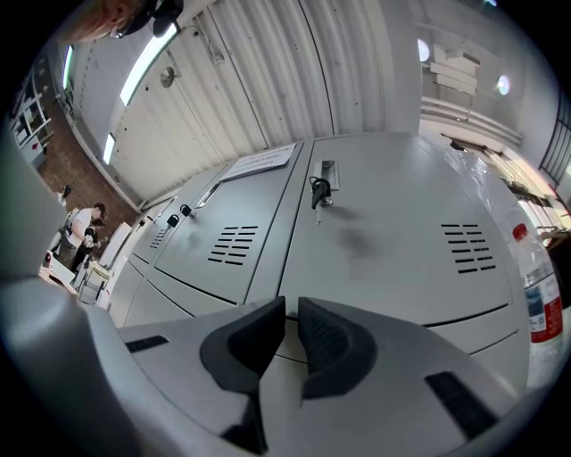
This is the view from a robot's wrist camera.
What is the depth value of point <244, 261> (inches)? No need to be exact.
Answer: 6 in.
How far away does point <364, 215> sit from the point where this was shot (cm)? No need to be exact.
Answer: 14 cm.
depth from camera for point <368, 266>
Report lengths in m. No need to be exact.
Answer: 0.11 m.
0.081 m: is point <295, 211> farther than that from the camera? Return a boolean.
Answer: True
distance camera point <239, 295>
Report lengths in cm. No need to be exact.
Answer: 13 cm.
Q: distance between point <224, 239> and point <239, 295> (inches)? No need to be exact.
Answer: 4 in.
